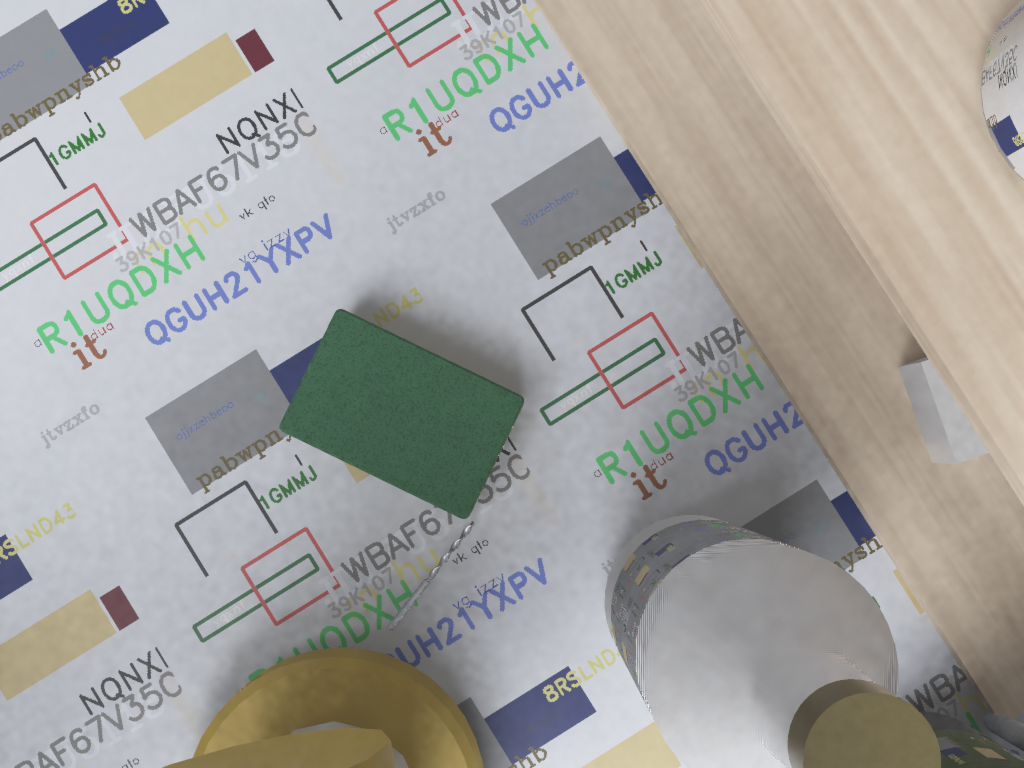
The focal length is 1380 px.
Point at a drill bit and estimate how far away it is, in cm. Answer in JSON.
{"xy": [427, 582], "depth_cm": 59.7}
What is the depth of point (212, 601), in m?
0.600
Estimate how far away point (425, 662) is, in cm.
59.9
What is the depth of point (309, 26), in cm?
61.1
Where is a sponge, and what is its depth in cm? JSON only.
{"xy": [402, 413], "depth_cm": 57.1}
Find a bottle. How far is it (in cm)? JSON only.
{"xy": [759, 653], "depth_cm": 36.8}
